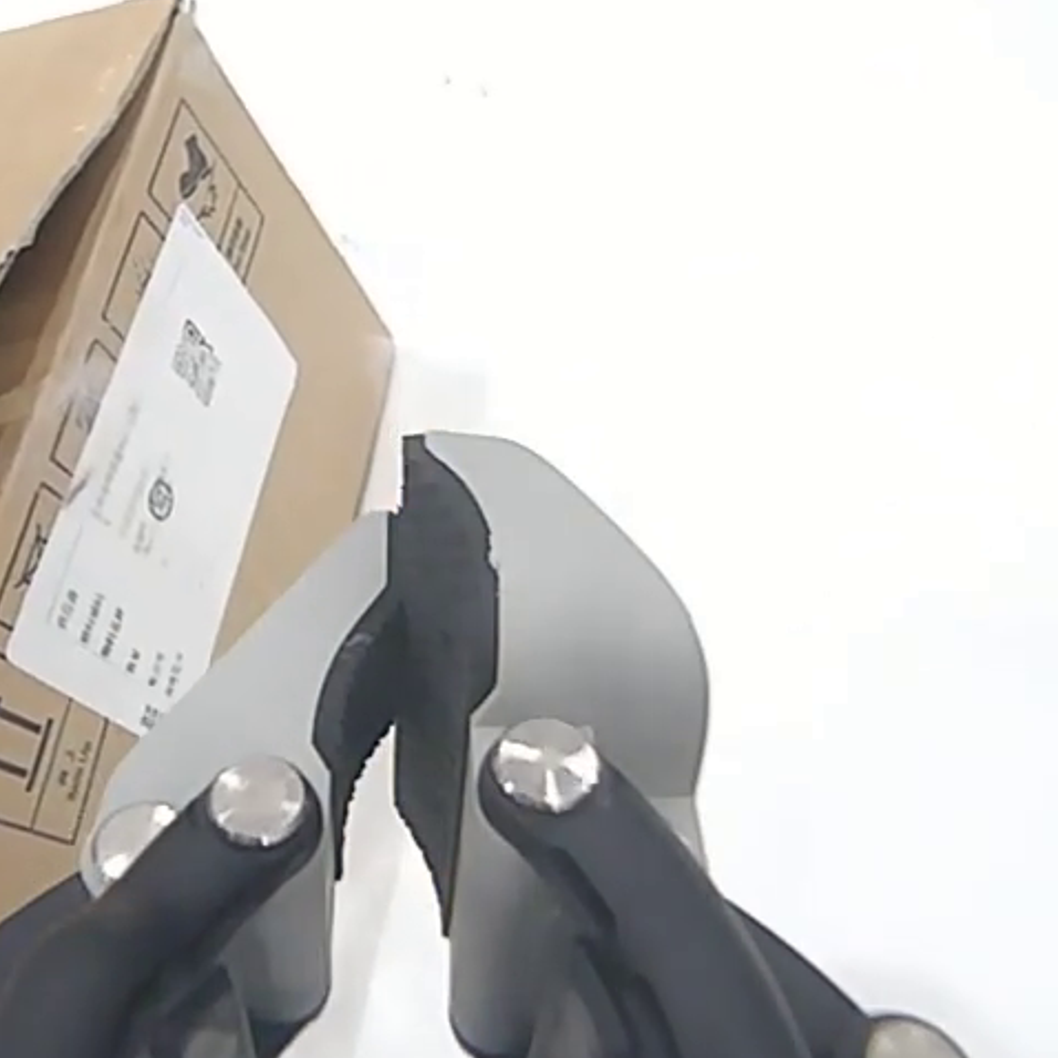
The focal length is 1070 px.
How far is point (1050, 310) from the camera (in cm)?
32.7
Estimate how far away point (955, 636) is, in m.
0.293
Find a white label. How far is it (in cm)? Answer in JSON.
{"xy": [129, 589], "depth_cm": 27.8}
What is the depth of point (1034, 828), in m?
0.265
